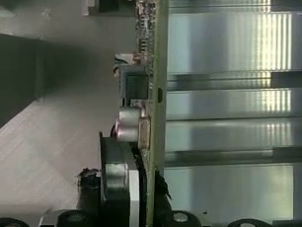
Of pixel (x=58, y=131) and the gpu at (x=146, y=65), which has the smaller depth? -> The gpu at (x=146, y=65)
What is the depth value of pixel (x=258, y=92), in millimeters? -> About 210 millimeters
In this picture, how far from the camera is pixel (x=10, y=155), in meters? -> About 0.192 meters
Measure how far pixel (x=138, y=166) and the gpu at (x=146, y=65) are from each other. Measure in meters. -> About 0.034 meters
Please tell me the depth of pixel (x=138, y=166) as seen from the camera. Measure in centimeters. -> About 13.4 centimeters
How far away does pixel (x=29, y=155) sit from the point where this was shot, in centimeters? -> About 19.3 centimeters
